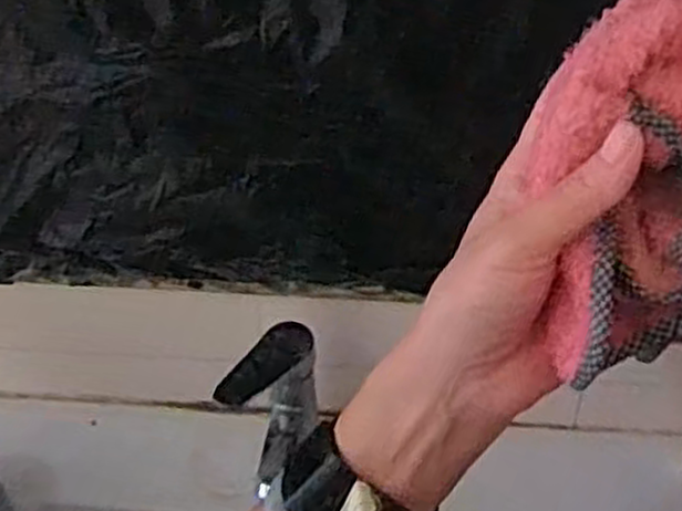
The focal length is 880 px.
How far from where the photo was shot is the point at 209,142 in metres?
0.64

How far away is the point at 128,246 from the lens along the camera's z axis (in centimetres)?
71.4

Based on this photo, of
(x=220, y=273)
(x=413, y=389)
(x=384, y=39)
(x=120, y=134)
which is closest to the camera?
(x=413, y=389)

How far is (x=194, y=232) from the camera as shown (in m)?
0.70

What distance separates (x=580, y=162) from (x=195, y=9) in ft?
1.11

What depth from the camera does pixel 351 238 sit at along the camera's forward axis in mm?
692

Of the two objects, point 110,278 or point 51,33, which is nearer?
point 51,33

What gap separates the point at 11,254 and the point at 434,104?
0.37m

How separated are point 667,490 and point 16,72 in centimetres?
61.5

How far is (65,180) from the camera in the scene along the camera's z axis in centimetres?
67.0

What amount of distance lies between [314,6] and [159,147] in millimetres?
164

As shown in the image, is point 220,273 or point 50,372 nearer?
point 220,273

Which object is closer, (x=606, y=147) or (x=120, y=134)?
(x=606, y=147)

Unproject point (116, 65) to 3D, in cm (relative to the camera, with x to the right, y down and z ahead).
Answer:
(-15.4, -13.1, 60.4)

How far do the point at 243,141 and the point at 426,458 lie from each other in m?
0.35

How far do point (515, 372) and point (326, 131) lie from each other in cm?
33.4

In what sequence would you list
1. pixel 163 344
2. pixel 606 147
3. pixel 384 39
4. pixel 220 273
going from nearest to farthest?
1. pixel 606 147
2. pixel 384 39
3. pixel 220 273
4. pixel 163 344

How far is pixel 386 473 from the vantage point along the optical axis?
1.168 ft

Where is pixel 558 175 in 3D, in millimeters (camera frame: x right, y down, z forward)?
(79, -29, 318)

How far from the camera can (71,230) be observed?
697mm

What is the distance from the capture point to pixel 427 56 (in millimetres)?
582

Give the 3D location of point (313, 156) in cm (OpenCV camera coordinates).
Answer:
(-2.0, -7.3, 64.8)

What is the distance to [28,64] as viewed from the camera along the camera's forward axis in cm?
60.7
